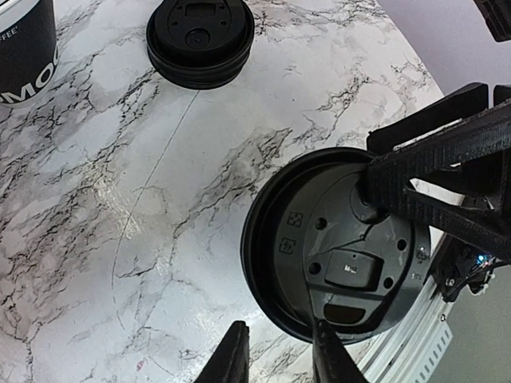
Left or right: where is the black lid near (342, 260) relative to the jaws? right
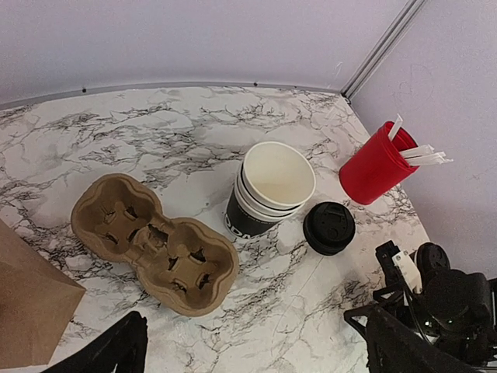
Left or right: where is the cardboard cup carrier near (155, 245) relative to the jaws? left
